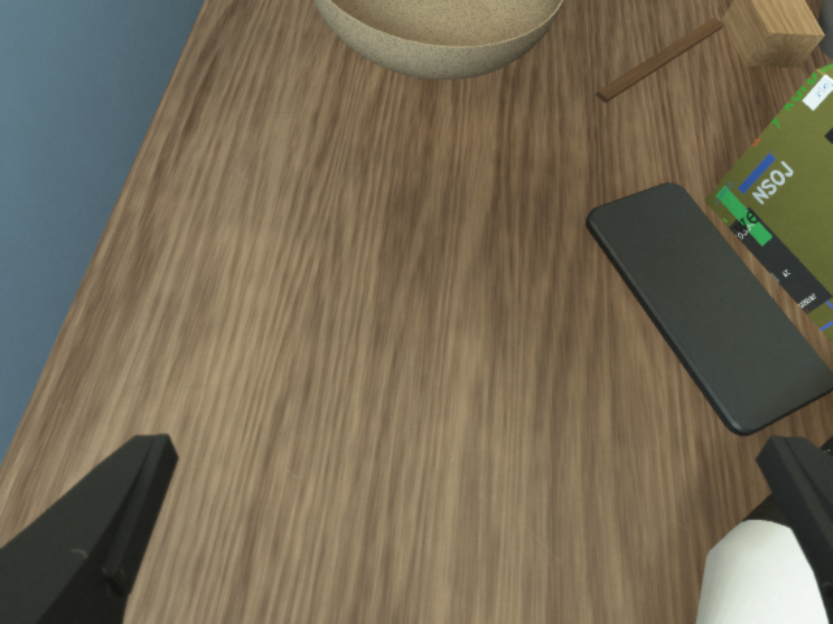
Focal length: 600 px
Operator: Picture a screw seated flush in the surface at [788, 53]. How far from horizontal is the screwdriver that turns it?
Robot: 0°
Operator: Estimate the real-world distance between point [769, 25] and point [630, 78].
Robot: 10.5 centimetres
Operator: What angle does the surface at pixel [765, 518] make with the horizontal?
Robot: 74°
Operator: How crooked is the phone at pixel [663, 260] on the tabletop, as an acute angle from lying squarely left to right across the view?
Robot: 65°
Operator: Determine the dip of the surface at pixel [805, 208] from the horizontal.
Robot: 90°
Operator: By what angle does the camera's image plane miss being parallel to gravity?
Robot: 62°
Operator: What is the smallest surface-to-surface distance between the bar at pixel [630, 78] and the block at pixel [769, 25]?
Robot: 0.5 centimetres
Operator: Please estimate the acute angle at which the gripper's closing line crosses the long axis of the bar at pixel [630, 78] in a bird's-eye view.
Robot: 41°
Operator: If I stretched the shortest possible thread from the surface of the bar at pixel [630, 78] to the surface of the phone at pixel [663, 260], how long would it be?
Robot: 7.4 centimetres
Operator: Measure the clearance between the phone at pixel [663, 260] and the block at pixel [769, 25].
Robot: 14.5 centimetres
